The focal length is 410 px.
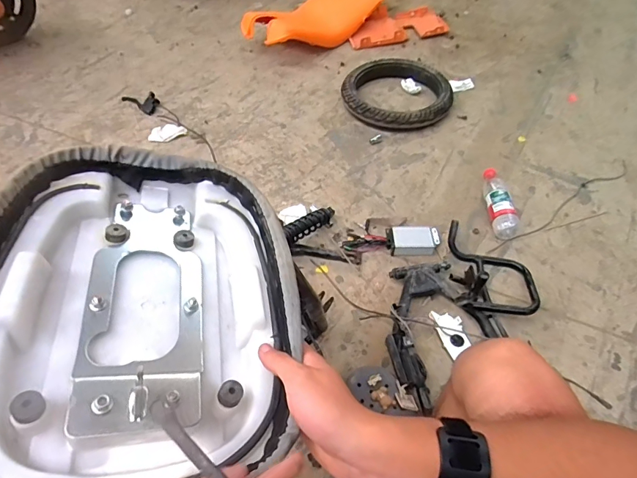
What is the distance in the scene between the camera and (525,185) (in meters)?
1.092

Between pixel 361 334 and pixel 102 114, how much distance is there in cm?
110.5

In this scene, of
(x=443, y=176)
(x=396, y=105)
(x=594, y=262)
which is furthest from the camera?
(x=396, y=105)

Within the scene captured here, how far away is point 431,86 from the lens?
1.302 metres

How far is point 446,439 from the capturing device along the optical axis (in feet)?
0.995

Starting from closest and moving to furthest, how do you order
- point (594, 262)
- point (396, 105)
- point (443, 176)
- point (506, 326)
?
point (506, 326), point (594, 262), point (443, 176), point (396, 105)

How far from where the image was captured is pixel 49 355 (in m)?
0.332

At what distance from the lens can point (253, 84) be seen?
141.5cm

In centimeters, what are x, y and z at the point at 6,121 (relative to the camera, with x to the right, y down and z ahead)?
(-101.2, -38.1, 132.2)

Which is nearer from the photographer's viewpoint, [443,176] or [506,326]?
[506,326]

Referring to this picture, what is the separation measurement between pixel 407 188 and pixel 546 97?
0.538 m

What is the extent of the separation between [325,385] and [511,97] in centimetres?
124.9

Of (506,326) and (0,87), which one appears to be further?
(0,87)

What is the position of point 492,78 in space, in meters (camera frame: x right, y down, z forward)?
(0.554, -0.511, 1.305)

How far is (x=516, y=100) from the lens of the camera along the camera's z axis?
1.262 m

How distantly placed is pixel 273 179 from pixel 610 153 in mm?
920

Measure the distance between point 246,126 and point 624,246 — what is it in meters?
1.074

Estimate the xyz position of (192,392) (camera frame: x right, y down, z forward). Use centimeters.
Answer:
(-9.9, 12.0, 32.0)

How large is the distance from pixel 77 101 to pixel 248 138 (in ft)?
2.069

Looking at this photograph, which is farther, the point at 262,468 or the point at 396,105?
the point at 396,105

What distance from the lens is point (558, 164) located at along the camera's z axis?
3.670 ft

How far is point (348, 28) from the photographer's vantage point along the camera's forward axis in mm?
1489

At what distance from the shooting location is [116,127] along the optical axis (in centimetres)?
130.6
